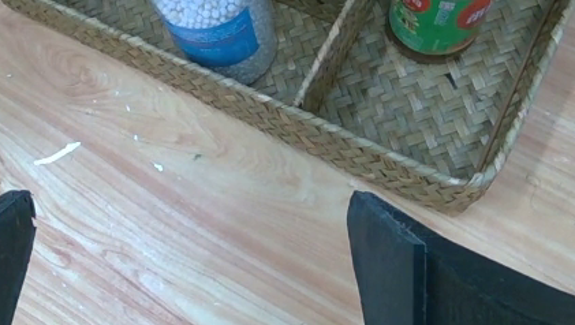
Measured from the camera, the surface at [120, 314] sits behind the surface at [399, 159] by 5 centimetres.
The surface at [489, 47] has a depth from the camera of 37 centimetres.
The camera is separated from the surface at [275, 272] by 35 centimetres.
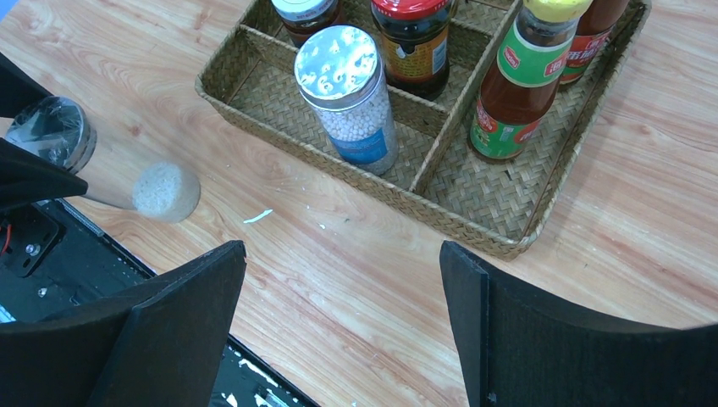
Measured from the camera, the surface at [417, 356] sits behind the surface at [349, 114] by 7 centimetres.
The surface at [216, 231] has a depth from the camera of 39 centimetres.
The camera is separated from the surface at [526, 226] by 33 centimetres.
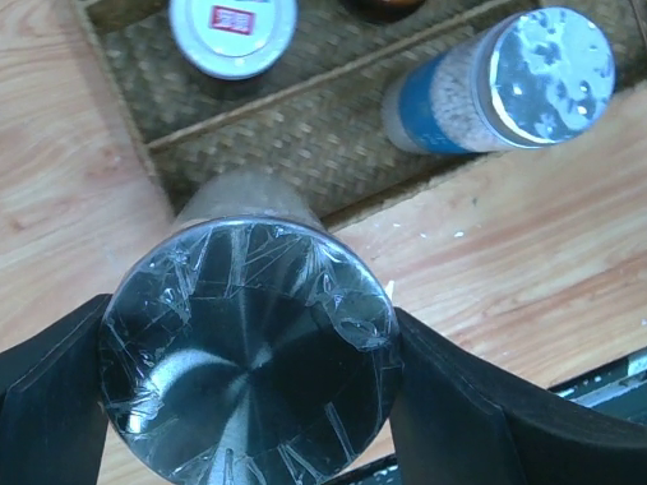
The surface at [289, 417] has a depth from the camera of 12 centimetres.
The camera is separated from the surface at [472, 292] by 42 centimetres.
